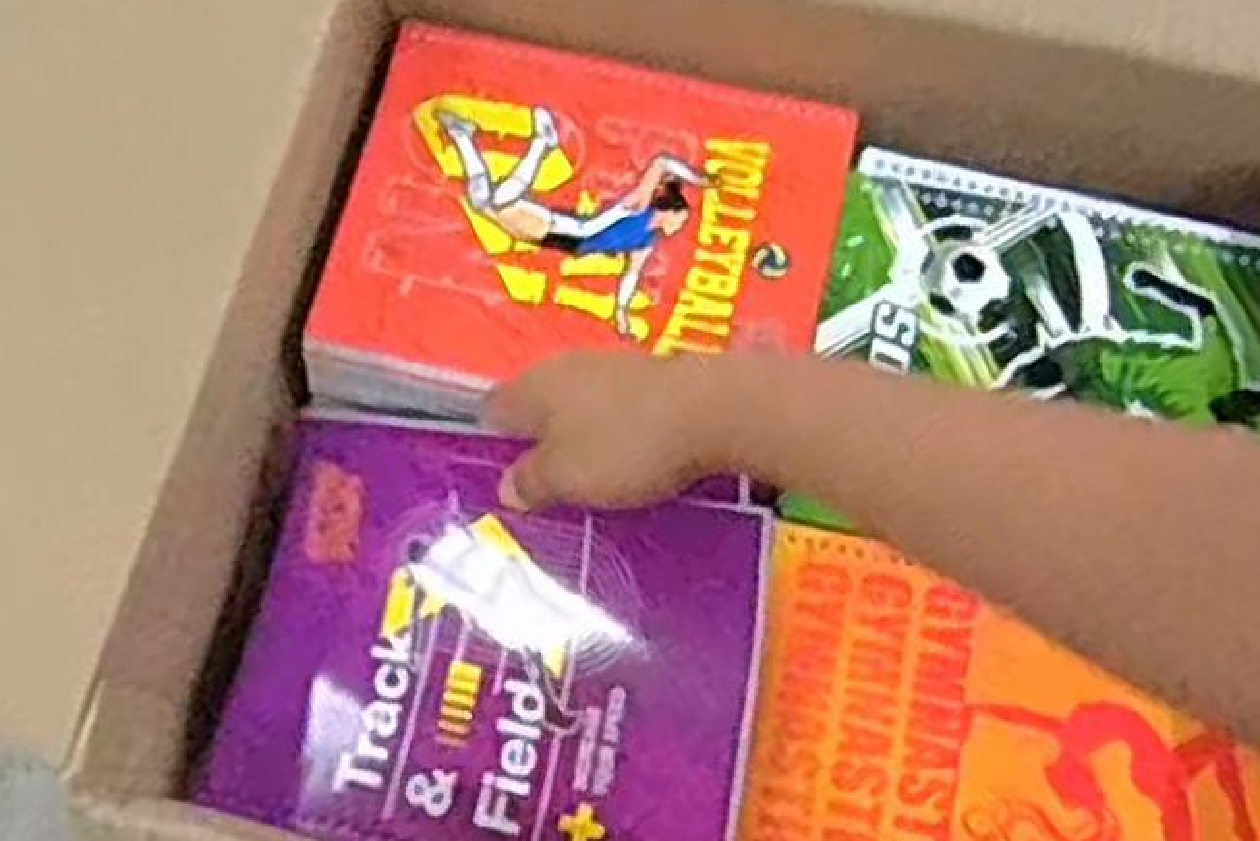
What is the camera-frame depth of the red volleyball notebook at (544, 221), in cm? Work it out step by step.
Edge pixels: (332, 231), (838, 228)
Real size across the view ≈ 20.7 cm
Size in pixels = sqrt((838 - 332)^2 + (231 - 228)^2) = 506 px
Focal length ≈ 1430 px
Depth = focal length * real size / size in pixels = 1430 * 20.7 / 506 = 58.5 cm
